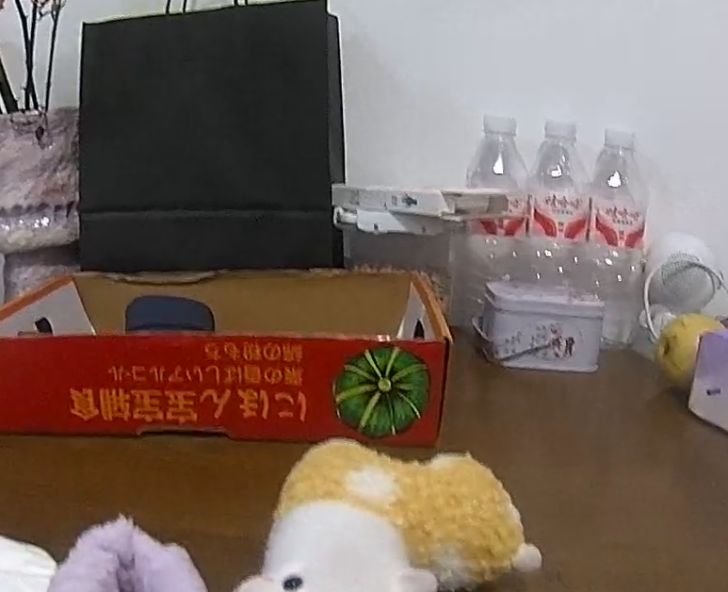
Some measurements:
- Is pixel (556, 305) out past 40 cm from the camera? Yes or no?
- Yes.
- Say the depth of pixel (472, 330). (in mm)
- 704 mm.
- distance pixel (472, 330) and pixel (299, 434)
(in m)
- 0.317 m.
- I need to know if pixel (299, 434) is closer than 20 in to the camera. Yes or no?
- Yes.
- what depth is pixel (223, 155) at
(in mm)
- 637 mm.
